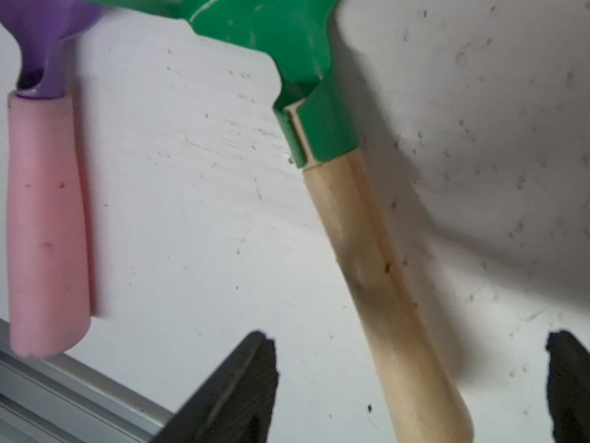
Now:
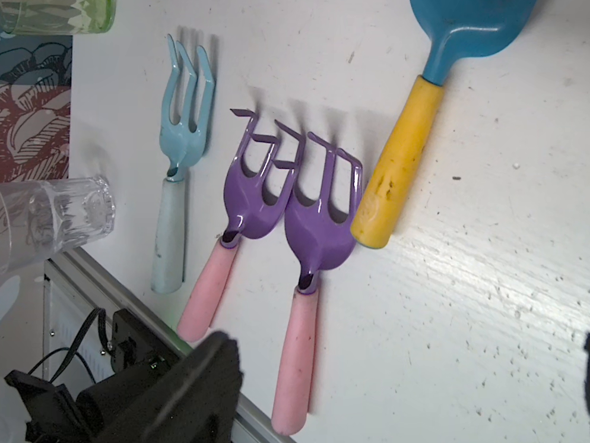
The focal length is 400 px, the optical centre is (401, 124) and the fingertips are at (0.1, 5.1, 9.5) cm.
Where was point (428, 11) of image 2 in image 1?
out of view
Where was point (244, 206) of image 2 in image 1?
out of view
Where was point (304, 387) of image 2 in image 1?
[67, 274]
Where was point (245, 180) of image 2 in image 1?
out of view
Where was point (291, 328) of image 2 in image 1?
[15, 168]
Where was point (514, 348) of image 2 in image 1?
[452, 127]
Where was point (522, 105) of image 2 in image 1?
out of view
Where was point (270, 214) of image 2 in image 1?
out of view
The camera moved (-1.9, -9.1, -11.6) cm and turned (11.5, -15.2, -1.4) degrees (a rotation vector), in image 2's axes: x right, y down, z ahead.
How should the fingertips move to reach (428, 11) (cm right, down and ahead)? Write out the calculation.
In image 1: out of view, so can't triangulate
Depth by eye ~ 21.7 cm
Right of the camera ~ 1.5 cm
Down from the camera ~ -5.7 cm
From the fingertips = (right, down, depth) - fingertips = (1.5, -5.7, 21.7) - (0.1, 5.1, 9.5) = (1.4, -10.8, 12.2) cm
Between the fingers? no
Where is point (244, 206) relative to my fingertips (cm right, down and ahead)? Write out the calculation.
In image 1: out of view, so can't triangulate
Depth by eye ~ 31.8 cm
Right of the camera ~ -12.5 cm
Down from the camera ~ 6.1 cm
From the fingertips = (right, down, depth) - fingertips = (-12.5, 6.1, 31.8) - (0.1, 5.1, 9.5) = (-12.6, 1.0, 22.3) cm
Between the fingers? no
